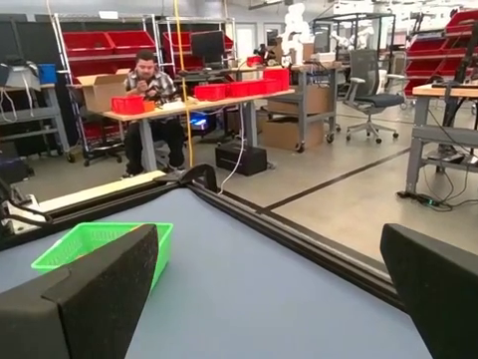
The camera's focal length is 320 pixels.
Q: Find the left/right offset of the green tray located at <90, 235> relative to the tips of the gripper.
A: 9.3 inches to the left
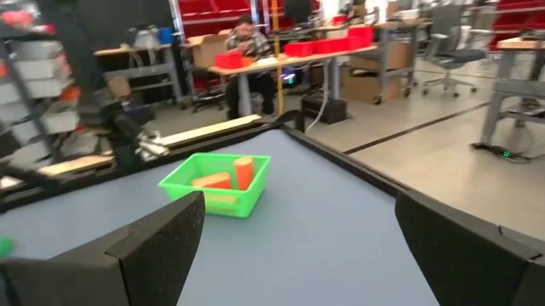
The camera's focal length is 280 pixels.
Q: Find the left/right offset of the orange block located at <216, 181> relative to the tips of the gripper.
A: 4.2 inches to the left
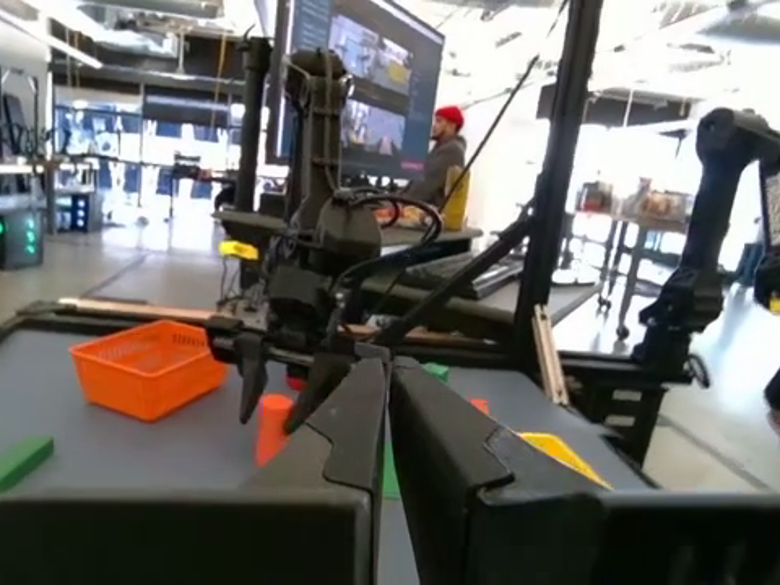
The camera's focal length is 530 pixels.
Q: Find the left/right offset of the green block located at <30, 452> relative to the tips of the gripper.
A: 10.0 inches to the left
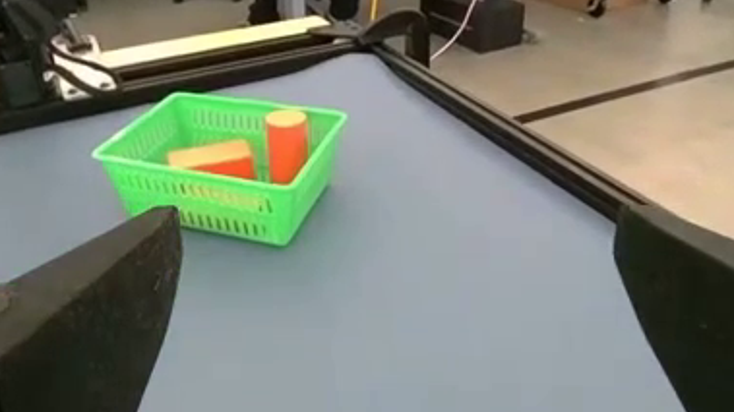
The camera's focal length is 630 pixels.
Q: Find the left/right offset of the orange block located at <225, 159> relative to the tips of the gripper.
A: 3.7 inches to the left
